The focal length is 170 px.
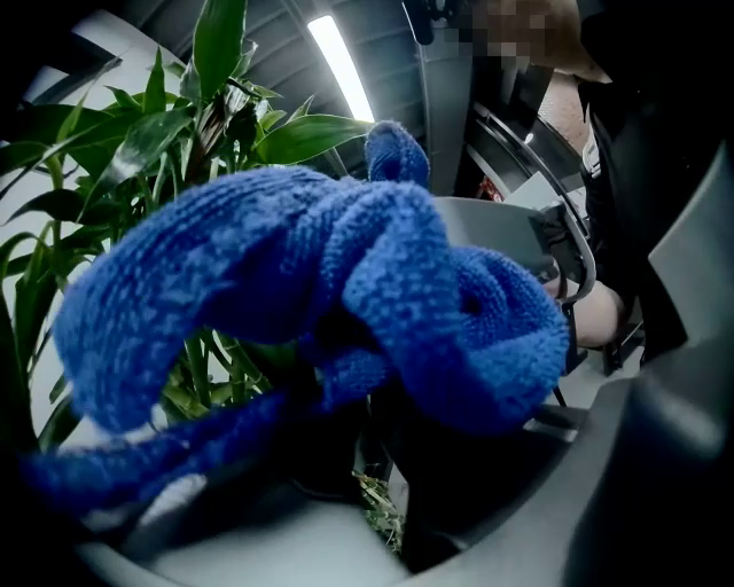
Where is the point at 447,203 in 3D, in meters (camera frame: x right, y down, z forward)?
(0.033, -0.036, 0.063)

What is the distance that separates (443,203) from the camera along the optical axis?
0.063 meters

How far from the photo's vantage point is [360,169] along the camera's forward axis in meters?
2.241

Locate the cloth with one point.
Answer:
(299, 276)

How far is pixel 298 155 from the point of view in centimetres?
19.4

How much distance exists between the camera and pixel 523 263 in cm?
6.8

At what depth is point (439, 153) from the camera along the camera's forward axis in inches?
77.22

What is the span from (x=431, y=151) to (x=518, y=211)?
276.3cm

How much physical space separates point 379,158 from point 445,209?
4.3 cm

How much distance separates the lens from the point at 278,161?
211 millimetres

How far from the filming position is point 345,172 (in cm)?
190.4

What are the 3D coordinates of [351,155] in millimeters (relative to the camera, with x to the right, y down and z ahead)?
(-201, -1822, 1974)

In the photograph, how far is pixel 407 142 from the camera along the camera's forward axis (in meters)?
0.067
